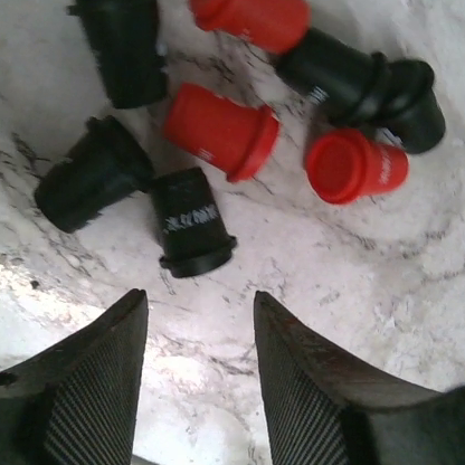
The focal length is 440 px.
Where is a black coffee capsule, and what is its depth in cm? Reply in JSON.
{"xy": [198, 245], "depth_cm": 18.4}
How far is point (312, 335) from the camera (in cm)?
10.3
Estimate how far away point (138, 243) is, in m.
0.208
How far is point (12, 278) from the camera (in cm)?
19.4
